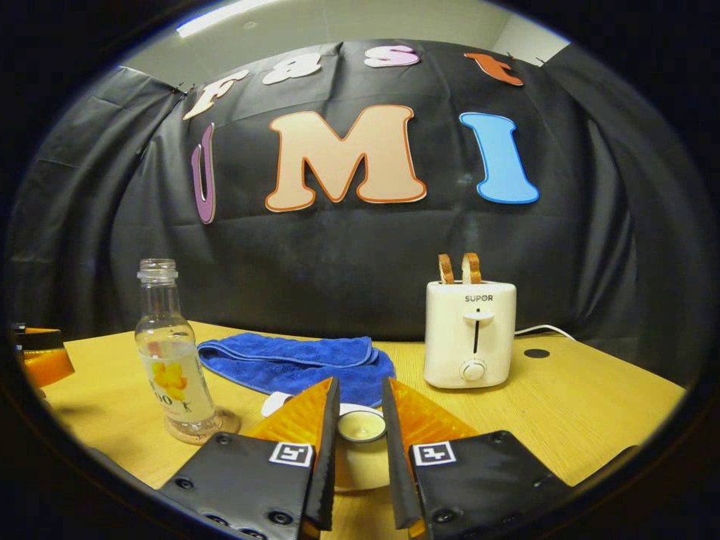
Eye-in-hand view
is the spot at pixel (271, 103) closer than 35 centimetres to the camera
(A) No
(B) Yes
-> (A) No
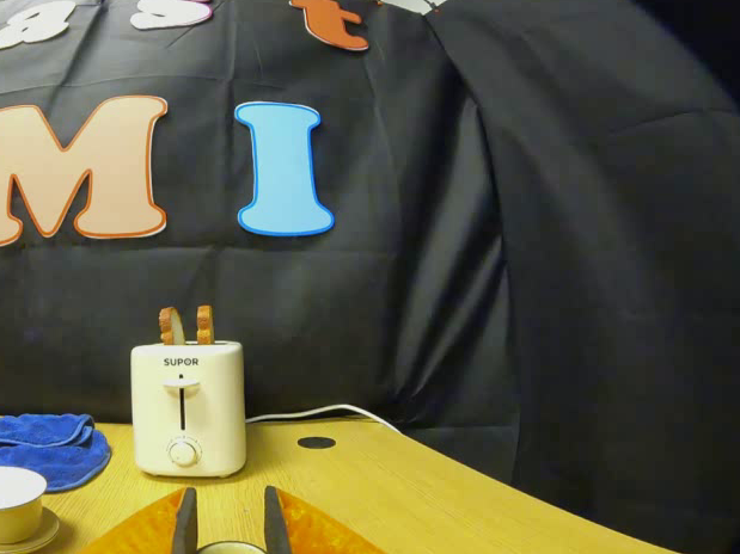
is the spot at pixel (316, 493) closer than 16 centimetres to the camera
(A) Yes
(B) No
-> (B) No
